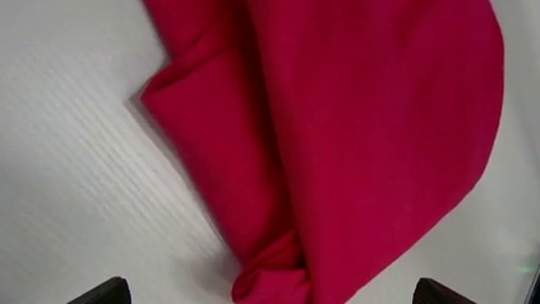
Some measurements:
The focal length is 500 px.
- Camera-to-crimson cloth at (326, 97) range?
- about 22.2 cm
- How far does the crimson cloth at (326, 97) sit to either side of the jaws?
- 2.4 cm right
